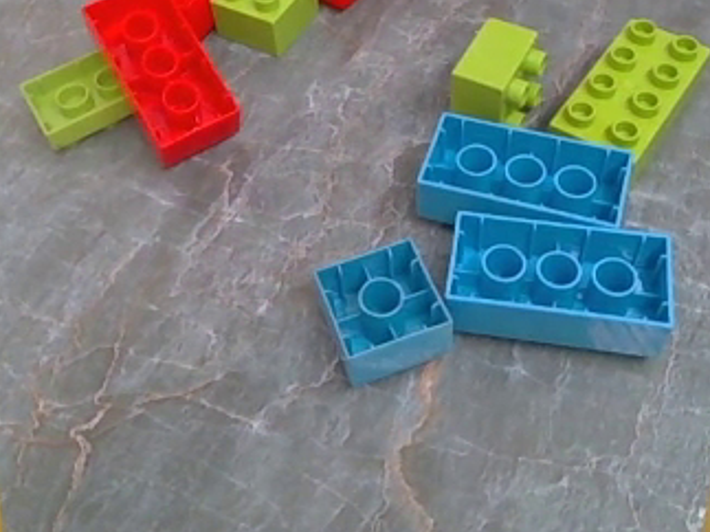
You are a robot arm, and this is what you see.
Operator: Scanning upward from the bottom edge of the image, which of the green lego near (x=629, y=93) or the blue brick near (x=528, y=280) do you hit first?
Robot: The blue brick
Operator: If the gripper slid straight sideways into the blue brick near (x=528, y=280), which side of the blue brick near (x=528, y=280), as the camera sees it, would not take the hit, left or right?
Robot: Right
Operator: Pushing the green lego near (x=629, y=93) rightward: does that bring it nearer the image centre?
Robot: No
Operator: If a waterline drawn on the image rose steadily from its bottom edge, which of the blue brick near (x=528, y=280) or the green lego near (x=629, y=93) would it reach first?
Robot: The blue brick
